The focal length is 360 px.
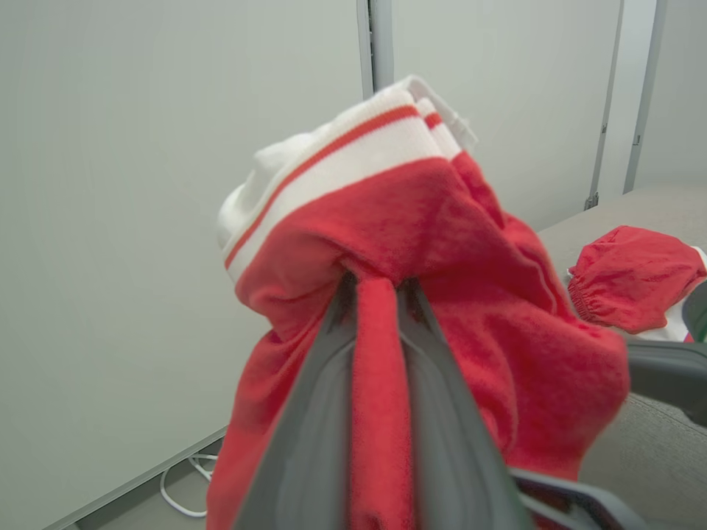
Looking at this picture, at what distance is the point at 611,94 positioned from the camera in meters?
1.175

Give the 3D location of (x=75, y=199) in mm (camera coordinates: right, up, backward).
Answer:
(-362, 86, -492)

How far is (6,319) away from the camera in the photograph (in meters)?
0.492

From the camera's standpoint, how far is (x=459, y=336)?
0.091 m

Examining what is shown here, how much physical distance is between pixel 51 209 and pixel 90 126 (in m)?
0.118

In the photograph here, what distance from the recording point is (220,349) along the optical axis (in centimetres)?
68.1

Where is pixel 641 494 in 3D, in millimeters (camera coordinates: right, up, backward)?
(297, -240, -340)

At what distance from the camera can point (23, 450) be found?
553 mm

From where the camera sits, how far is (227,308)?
0.661 meters

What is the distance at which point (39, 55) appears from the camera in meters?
0.426

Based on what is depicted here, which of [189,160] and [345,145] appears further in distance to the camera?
[189,160]

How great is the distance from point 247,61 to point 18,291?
442 mm

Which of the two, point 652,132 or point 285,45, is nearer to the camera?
point 285,45

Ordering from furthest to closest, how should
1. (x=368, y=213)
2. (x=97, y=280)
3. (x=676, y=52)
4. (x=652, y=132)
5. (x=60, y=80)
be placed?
(x=652, y=132), (x=676, y=52), (x=97, y=280), (x=60, y=80), (x=368, y=213)

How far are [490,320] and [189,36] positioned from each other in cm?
58.6

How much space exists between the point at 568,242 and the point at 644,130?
2.891ft

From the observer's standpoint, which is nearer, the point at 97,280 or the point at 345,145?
the point at 345,145

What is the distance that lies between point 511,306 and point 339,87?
25.53 inches

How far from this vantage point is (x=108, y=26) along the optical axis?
0.450 meters

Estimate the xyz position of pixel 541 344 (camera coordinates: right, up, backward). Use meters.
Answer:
(0.049, -0.021, -0.089)

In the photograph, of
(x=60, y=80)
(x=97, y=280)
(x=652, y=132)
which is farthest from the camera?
(x=652, y=132)

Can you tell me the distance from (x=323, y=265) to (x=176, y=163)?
1.749 ft

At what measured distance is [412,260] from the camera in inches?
3.54
